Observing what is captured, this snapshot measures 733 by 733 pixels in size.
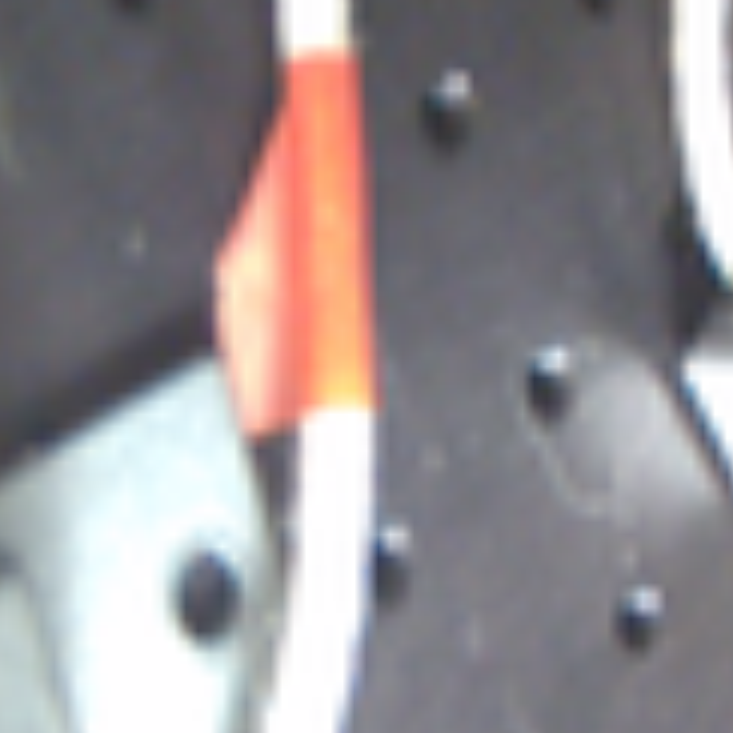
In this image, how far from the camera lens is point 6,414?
0.104 meters

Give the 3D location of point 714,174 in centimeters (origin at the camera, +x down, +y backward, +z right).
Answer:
(-1.6, -13.8, 3.9)

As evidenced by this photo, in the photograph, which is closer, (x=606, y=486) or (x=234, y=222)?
(x=234, y=222)

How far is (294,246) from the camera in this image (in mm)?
113

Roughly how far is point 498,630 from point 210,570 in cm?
3.3

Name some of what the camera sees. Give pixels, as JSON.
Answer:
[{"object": "short red band", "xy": [306, 234]}]

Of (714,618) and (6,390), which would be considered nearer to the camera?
(6,390)

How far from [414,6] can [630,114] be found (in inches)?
1.18

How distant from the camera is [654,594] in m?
0.143

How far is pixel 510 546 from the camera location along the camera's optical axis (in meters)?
0.132

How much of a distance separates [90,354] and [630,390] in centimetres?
6.3

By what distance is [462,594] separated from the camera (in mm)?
128

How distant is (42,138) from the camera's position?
0.347 feet

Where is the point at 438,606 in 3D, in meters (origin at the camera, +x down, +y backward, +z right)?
(0.018, -0.127, 0.007)

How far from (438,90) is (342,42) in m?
0.021

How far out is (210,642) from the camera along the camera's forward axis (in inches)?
4.40

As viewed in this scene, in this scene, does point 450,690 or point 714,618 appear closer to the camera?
point 450,690

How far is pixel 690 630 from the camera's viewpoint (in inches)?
5.73
